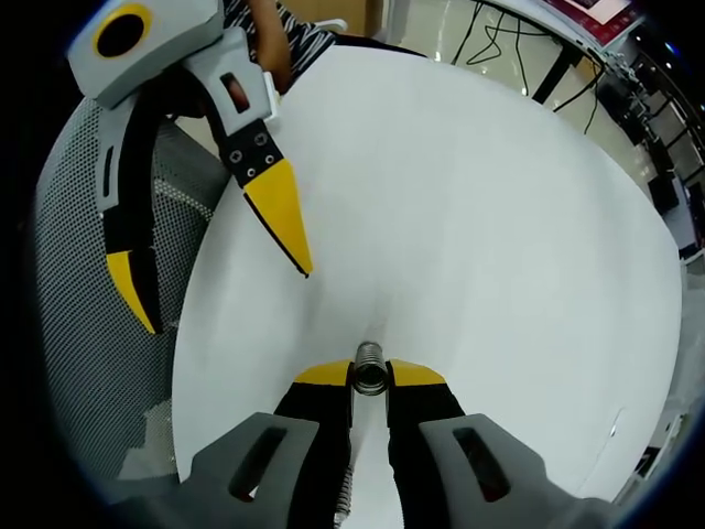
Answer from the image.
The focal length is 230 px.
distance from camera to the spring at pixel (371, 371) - 0.105 m
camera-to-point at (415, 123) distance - 0.196 m
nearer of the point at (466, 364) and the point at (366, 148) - the point at (466, 364)
